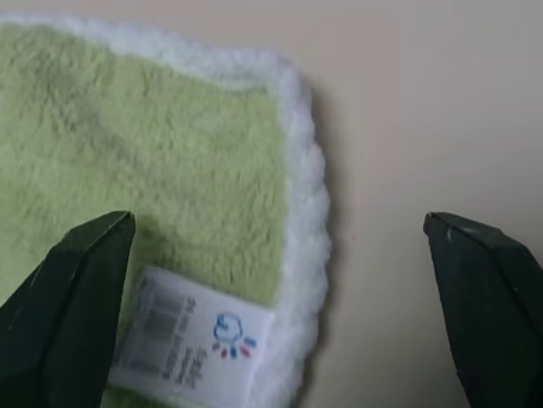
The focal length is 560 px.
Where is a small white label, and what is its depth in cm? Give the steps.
Position in the image: (192, 342)
Edge pixels: (130, 324), (256, 371)
Span in the image = sqrt((256 - 130)^2 + (371 - 324)^2) = 134 px
Physical span ≈ 3.2 cm
Depth = focal length * physical span / span in the image = 560 * 3.2 / 134 = 13.4 cm
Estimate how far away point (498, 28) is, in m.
0.156
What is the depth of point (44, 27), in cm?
16.5
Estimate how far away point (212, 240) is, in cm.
14.1
